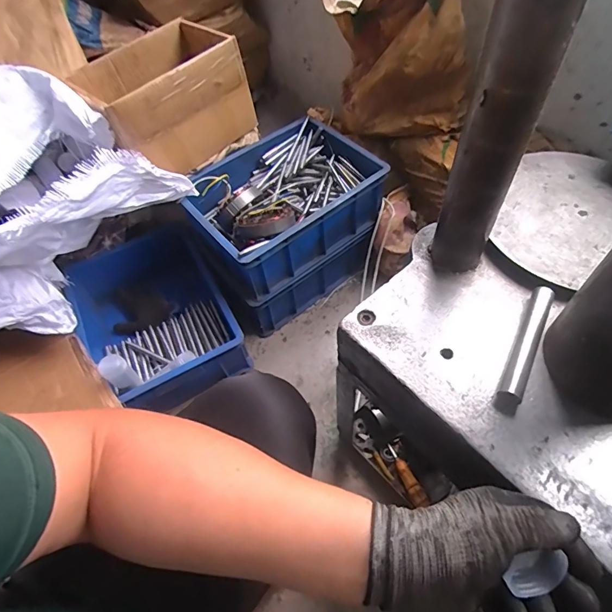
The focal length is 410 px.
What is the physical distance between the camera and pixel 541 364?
0.438m

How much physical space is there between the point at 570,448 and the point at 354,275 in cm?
74.0

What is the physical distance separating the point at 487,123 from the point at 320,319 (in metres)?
0.720

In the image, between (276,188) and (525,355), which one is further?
(276,188)

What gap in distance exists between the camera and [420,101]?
960 mm

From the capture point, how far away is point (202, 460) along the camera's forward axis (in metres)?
0.324

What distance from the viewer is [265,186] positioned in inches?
38.61

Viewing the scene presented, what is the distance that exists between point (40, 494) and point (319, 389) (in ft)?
2.275

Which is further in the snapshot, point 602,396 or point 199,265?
point 199,265

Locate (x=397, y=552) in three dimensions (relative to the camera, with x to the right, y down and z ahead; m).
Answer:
(0.062, 0.163, 0.274)

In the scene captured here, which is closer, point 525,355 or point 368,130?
point 525,355

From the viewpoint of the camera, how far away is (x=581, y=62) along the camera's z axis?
0.796m

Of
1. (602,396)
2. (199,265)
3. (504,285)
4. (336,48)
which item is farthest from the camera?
(336,48)

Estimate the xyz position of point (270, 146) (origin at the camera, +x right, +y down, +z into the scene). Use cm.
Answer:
(-8.7, -39.7, 101.0)

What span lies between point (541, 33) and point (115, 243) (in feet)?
3.205

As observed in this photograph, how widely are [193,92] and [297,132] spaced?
10.84 inches

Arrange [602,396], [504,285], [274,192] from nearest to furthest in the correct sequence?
[602,396], [504,285], [274,192]

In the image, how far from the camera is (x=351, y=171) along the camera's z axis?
3.221 feet

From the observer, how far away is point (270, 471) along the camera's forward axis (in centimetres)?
33.1

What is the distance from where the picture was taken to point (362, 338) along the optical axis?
48.0cm

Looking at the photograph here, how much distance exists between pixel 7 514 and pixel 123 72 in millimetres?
945

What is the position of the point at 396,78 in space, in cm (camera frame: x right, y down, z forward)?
(20.7, -51.6, 90.0)

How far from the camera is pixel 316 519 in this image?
0.974 ft
